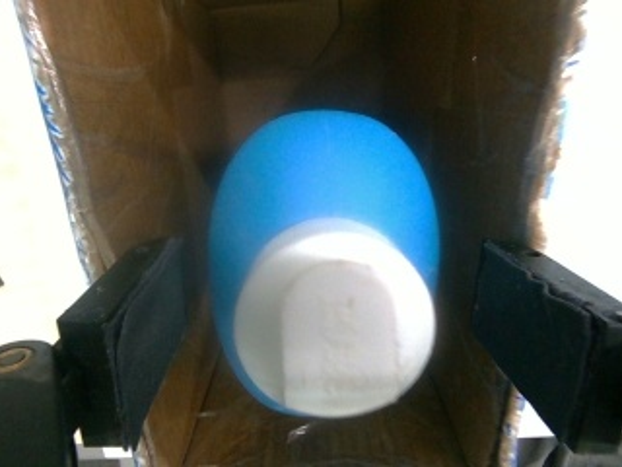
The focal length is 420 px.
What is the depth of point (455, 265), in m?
0.113
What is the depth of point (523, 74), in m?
0.088
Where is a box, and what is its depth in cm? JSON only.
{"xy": [164, 74], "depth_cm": 14.0}
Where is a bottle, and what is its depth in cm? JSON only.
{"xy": [323, 238], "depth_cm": 6.7}
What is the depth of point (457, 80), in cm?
12.3
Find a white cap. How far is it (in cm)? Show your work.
Location: (335, 316)
Endpoints: (262, 253), (401, 392)
Apparent span = √((401 − 262)² + (392 − 253)²) = 197 px
Real span ≈ 3.5 cm
Depth = focal length × real span ÷ apparent span = 420 × 3.5 ÷ 197 = 7.5 cm
